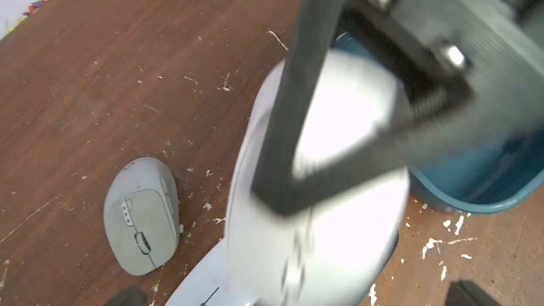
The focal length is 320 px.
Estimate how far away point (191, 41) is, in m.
0.403
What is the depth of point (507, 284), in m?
0.261
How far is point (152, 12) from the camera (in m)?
0.432
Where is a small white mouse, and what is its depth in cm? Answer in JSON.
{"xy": [141, 199], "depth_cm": 28.5}
